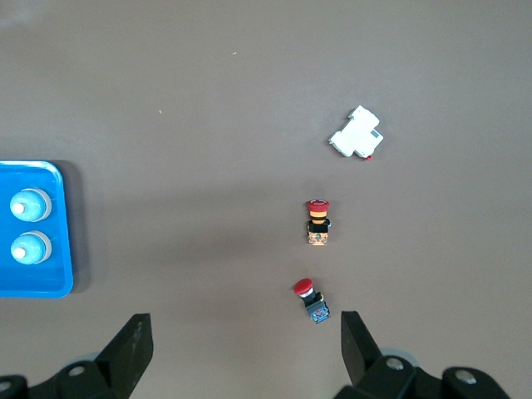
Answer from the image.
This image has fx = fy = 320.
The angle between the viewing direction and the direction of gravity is 10 degrees.
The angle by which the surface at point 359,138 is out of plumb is 88 degrees.
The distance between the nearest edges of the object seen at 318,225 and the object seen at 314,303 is 0.07m.
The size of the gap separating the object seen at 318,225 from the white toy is 0.08m.
